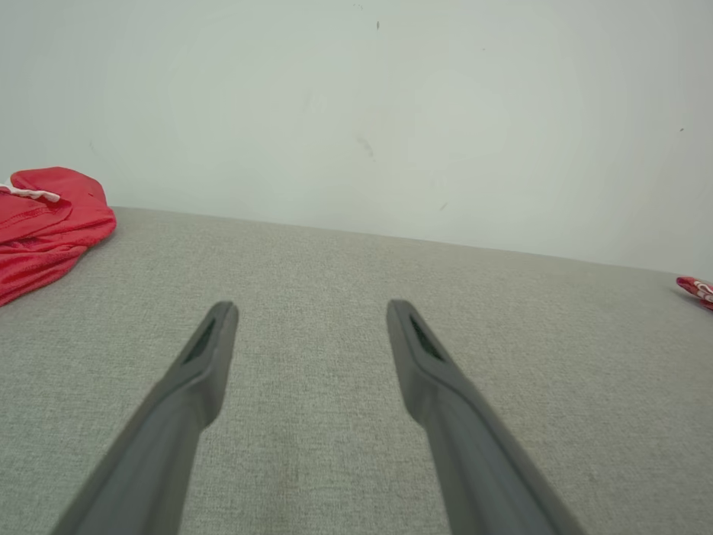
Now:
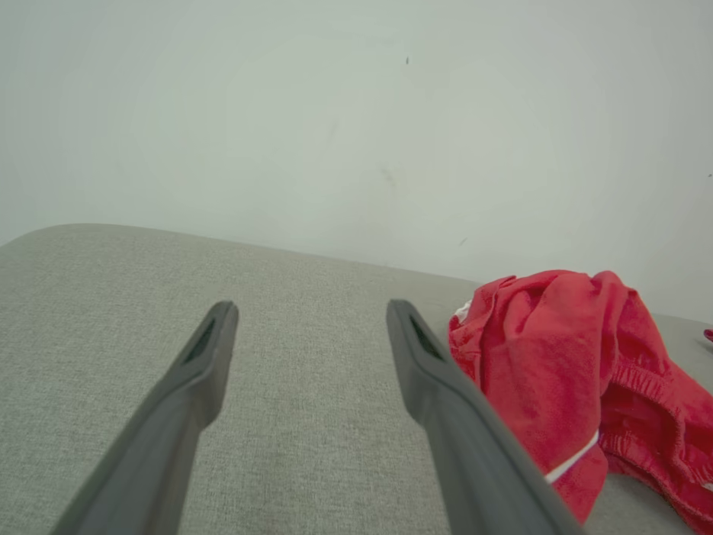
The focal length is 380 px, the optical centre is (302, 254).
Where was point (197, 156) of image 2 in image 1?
[173, 134]
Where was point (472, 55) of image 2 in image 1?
[443, 18]
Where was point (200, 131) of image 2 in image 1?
[175, 108]
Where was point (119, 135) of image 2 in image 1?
[92, 116]
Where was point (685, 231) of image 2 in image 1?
[659, 187]
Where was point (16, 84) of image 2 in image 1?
out of view
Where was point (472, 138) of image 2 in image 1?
[447, 103]
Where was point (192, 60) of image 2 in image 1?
[161, 35]
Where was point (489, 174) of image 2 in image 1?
[465, 138]
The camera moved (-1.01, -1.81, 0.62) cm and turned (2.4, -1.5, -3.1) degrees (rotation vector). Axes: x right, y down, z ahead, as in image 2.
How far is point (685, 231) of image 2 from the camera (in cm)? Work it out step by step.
Same point in image 1: (659, 187)
Lens distortion: too large to triangulate
Estimated depth: about 65.6 cm
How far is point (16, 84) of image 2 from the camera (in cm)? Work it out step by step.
Same point in image 1: out of view, so can't triangulate
Estimated depth: about 55.7 cm
